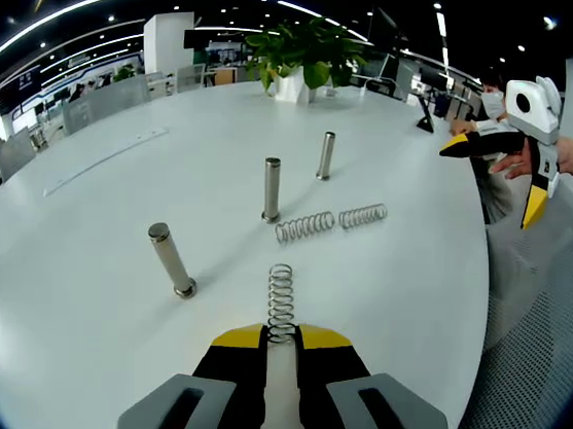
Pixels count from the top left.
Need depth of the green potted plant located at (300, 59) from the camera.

0.443 m

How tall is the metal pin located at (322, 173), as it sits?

0.056 m

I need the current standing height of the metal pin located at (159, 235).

0.059 m

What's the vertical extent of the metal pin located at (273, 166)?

0.058 m

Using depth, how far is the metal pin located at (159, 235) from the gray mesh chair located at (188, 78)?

3.187 m

